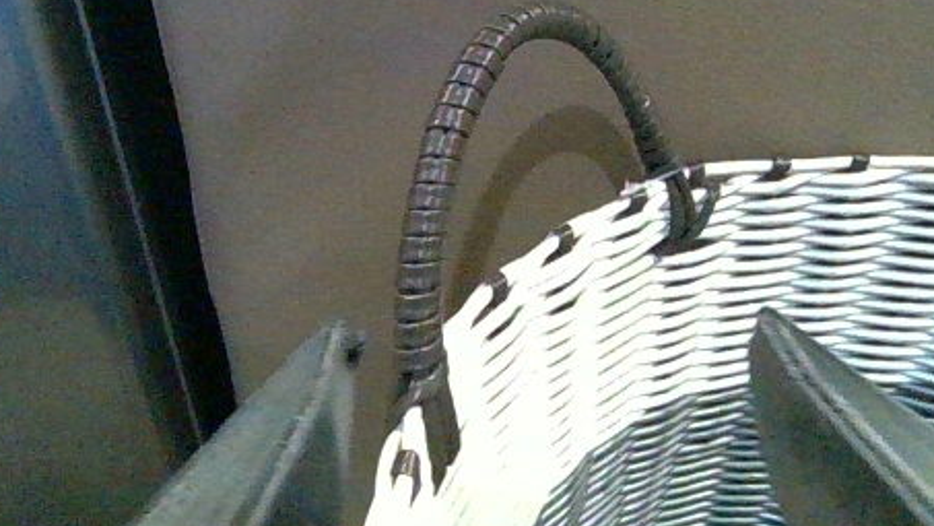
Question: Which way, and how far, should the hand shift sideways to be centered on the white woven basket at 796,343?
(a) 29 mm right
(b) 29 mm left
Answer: a

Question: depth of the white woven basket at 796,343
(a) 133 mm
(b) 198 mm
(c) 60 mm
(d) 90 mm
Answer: d

